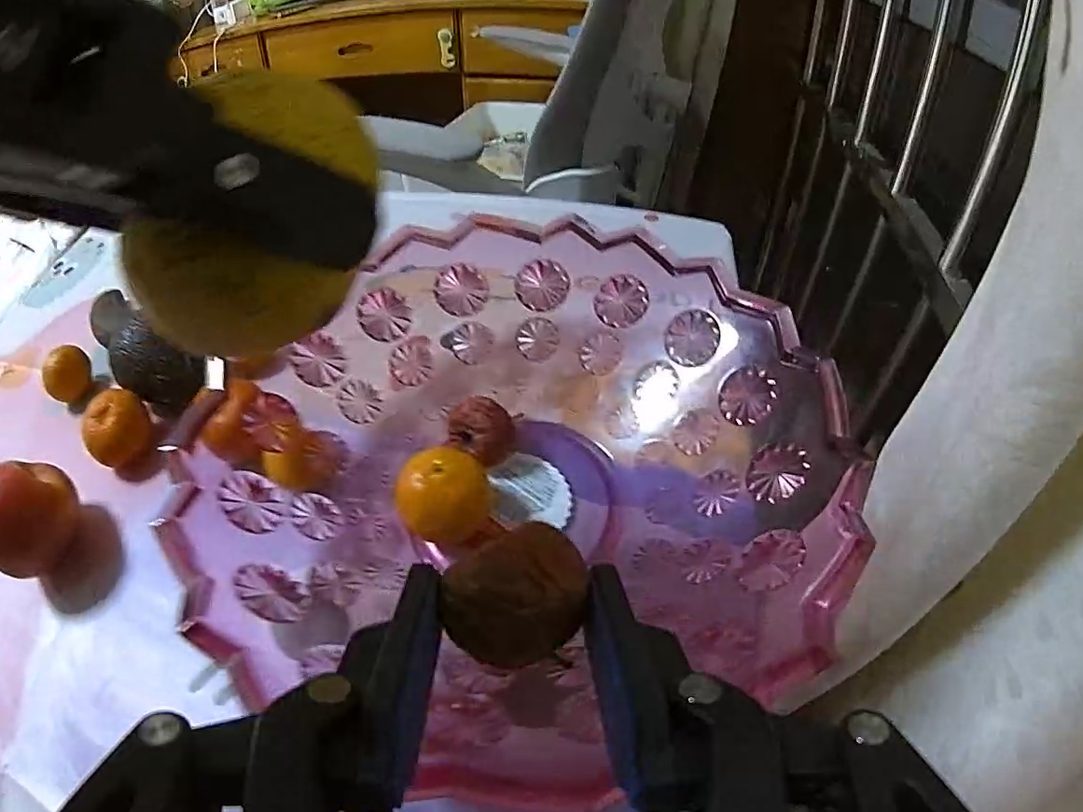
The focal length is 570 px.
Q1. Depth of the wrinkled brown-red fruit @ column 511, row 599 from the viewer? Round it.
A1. I'd estimate 11 cm.

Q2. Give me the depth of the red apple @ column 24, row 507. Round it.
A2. Approximately 20 cm.

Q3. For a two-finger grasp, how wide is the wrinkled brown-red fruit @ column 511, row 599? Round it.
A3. 3 cm, roughly.

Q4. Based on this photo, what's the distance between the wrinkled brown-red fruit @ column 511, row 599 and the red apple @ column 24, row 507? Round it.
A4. About 26 cm, straight-line.

